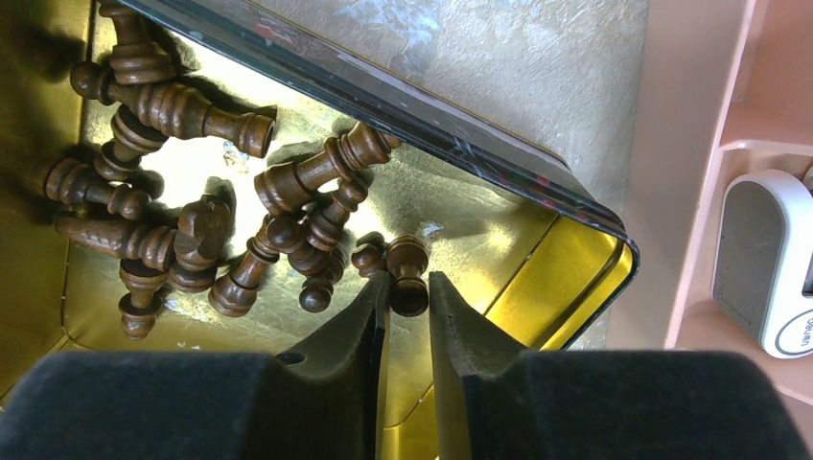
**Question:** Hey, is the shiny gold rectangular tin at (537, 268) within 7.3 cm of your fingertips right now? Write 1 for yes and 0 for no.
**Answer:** 1

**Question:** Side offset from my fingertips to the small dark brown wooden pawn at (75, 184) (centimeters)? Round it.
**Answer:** left 11 cm

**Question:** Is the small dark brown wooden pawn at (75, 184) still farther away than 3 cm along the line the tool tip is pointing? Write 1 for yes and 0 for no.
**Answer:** 0

